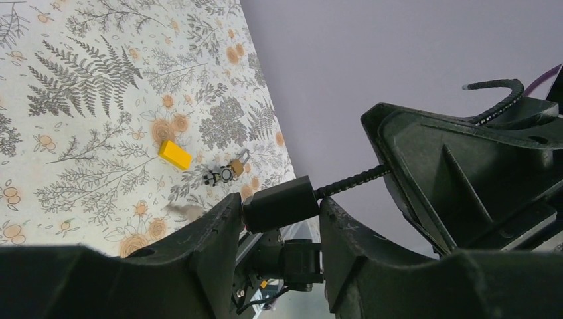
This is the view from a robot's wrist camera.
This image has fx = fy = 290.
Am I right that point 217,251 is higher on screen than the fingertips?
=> no
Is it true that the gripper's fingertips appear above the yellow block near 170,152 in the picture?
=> no
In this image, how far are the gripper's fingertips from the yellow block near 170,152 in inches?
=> roughly 12.8 in
